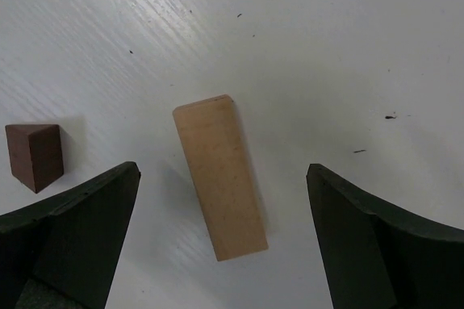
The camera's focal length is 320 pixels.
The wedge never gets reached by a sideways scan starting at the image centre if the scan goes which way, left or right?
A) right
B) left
A
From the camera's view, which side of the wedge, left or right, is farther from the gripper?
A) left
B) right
A
